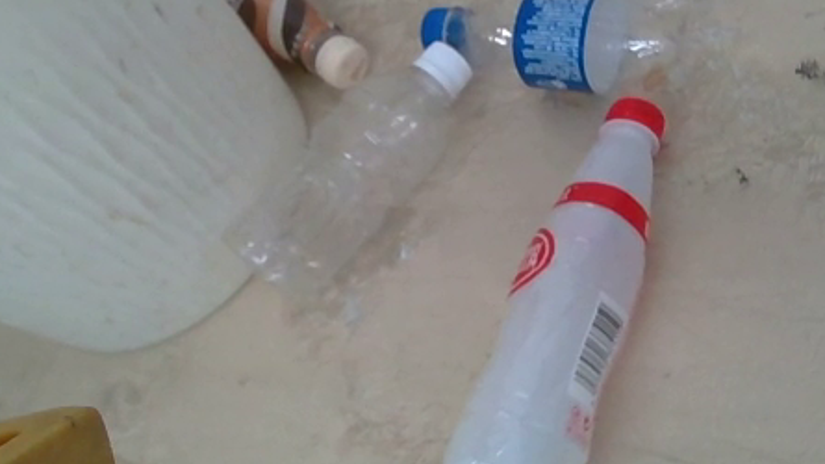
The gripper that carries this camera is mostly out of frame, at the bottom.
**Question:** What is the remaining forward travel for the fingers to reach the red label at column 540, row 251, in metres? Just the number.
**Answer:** 0.208

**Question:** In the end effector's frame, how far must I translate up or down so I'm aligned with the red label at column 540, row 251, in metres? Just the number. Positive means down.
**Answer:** 0.102

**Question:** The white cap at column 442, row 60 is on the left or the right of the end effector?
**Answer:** left

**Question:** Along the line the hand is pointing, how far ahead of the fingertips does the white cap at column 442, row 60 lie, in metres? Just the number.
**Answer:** 0.331

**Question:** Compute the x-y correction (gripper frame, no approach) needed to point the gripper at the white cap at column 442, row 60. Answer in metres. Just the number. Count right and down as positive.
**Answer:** (-0.020, 0.052)

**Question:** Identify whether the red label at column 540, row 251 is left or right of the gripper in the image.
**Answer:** right

